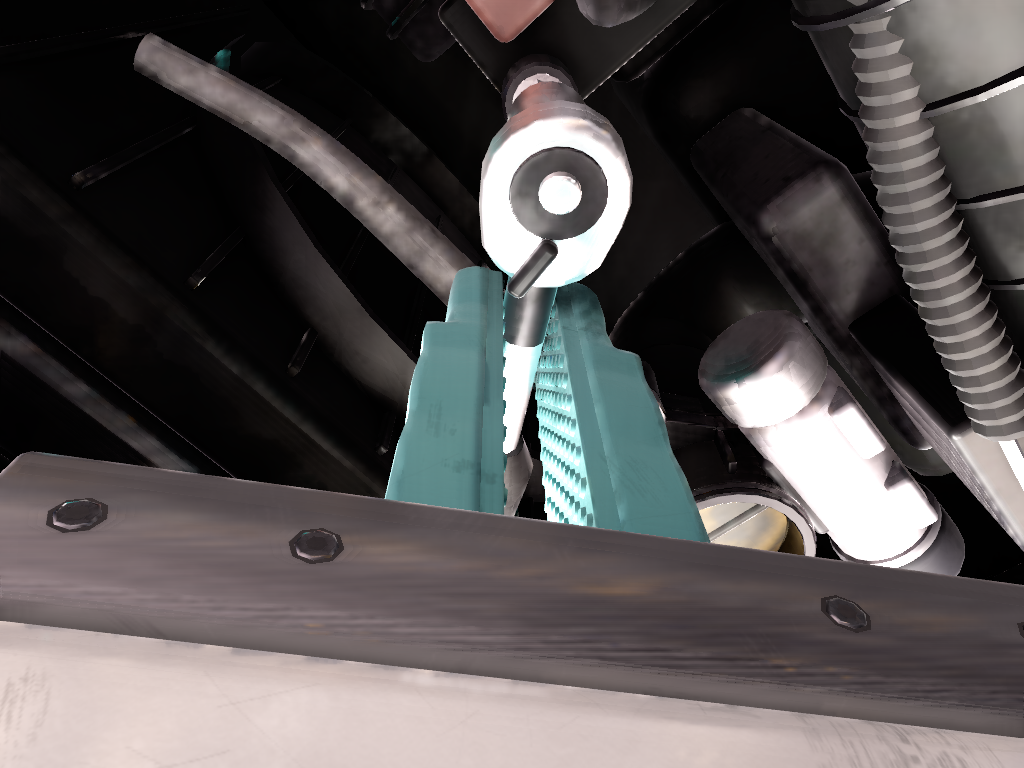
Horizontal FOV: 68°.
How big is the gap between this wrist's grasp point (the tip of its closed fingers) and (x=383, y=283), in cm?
22.5

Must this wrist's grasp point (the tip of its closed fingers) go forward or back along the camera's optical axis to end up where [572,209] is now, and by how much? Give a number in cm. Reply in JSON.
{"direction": "back", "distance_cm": 4.2}

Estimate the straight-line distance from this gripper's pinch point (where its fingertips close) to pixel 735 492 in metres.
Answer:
0.10

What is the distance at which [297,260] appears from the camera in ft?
0.97

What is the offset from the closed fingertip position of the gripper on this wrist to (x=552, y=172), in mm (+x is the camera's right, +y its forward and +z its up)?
(6, -44, 24)

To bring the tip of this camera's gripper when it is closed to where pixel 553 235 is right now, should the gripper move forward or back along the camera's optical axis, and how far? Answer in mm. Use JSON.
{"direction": "back", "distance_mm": 36}

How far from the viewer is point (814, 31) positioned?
0.17m

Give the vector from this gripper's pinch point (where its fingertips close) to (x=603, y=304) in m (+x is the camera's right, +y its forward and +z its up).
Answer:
(0.085, 0.530, 0.060)

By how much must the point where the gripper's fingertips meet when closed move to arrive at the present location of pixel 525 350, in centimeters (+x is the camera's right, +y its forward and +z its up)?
(0.1, -1.5, -0.8)

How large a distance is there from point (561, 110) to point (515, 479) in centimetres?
9.3

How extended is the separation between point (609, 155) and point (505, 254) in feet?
0.09

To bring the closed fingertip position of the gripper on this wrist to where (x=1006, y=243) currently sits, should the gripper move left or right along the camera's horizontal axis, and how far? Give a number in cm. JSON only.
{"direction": "right", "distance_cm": 10.9}

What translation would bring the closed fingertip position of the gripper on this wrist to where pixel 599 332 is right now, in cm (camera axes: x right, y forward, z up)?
(1.6, -3.0, -0.5)

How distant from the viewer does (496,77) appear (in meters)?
0.25

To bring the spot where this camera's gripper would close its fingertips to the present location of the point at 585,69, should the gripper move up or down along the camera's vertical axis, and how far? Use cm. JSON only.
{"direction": "up", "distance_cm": 8.8}

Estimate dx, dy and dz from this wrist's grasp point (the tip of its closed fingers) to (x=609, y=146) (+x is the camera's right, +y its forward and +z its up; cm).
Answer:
(1.6, -4.6, 2.8)

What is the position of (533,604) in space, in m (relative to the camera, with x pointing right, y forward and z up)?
(0.002, 0.066, -0.019)

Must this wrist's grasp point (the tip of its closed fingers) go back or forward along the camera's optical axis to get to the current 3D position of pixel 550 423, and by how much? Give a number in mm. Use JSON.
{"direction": "back", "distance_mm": 40}

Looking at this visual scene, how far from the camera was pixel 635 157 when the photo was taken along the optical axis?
649 mm

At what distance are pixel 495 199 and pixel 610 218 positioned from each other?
0.075ft
